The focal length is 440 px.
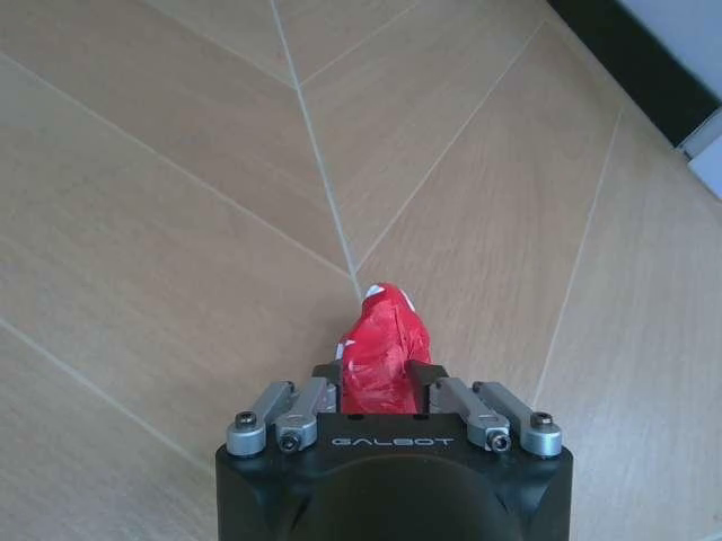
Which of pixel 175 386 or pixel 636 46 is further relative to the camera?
pixel 636 46

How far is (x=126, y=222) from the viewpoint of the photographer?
23.0cm

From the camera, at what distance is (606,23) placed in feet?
1.779

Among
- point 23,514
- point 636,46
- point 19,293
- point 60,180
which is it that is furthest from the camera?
point 636,46

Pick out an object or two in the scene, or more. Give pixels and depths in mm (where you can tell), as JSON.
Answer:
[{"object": "parquet", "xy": [170, 248], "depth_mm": 230}, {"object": "red-and-white crumpled wrapper", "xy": [384, 356]}]

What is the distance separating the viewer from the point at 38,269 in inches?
8.05

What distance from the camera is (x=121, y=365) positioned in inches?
7.68

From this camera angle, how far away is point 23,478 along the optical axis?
166mm

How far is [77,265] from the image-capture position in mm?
210

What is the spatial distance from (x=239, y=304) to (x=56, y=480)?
102 mm

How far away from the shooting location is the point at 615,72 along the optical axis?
543 mm

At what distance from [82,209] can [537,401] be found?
27.1cm

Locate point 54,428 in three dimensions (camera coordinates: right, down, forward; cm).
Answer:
(-12.2, 6.3, 17.7)

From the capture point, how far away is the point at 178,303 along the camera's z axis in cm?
21.6

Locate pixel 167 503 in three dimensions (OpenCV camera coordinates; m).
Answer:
(-0.075, 0.092, 0.176)

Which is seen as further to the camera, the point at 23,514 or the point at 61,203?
the point at 61,203

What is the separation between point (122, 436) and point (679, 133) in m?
0.620

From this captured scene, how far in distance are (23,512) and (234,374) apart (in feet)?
0.295
